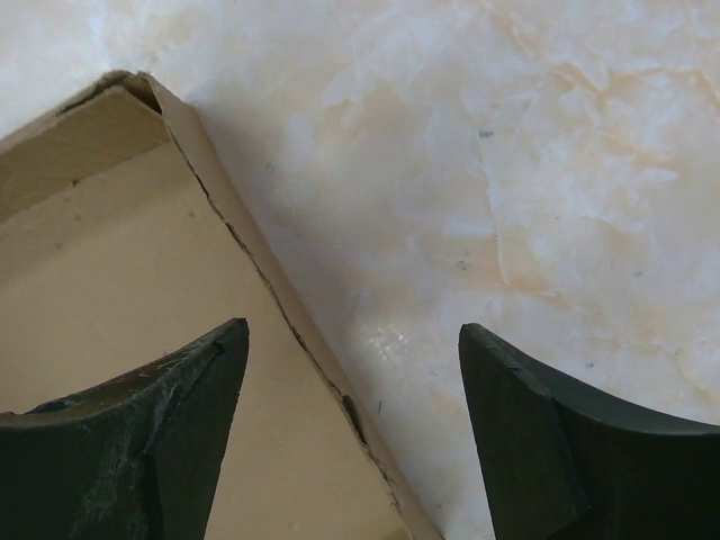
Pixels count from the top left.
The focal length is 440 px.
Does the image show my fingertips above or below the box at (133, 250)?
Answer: below
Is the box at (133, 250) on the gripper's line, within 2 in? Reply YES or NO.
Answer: NO
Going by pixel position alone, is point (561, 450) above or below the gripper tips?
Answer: below
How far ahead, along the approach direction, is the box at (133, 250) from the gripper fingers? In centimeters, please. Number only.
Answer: 5.8
